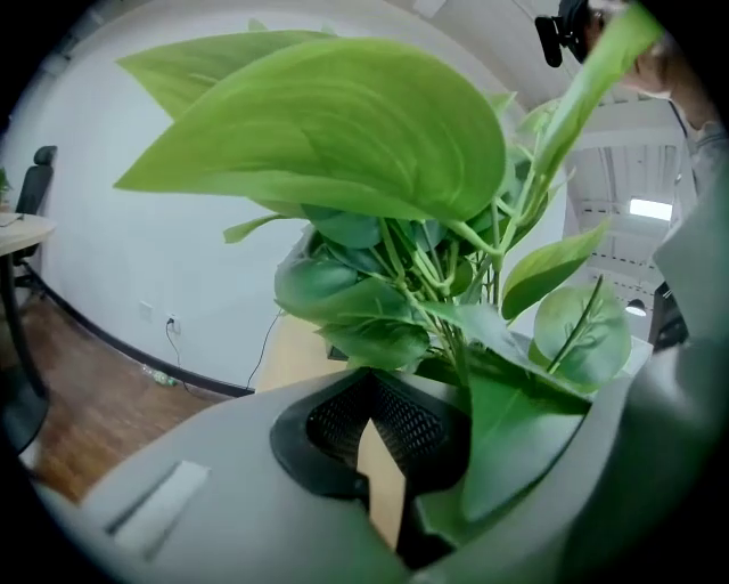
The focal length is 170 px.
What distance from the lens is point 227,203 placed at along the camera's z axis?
524 mm

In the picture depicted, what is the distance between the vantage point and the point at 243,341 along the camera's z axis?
678mm

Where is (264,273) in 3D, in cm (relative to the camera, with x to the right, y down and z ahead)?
(-41.7, -6.2, 64.5)

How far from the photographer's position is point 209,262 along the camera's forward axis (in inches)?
21.89

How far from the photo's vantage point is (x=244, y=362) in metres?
0.70

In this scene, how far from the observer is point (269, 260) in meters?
0.64

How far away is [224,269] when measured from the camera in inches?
23.09

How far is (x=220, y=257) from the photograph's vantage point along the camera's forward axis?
1.864 ft

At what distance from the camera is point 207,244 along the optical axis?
537 mm

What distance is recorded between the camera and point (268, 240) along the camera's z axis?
24.31 inches
